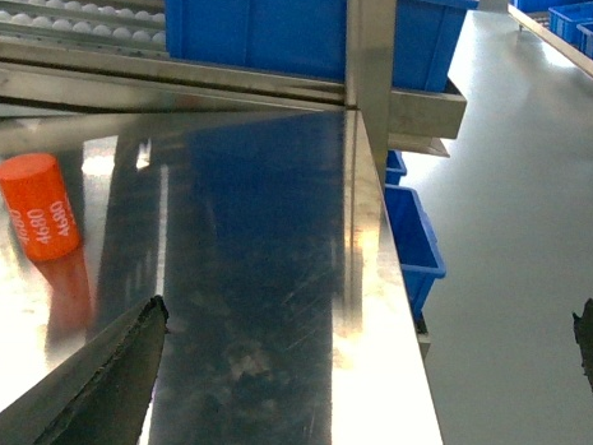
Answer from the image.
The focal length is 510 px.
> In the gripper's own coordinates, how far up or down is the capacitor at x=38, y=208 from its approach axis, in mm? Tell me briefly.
Shift 149 millimetres down.
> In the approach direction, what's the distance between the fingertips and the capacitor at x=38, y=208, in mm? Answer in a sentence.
Along the gripper's pointing direction, the capacitor at x=38, y=208 lies ahead of the fingertips by 276 millimetres.
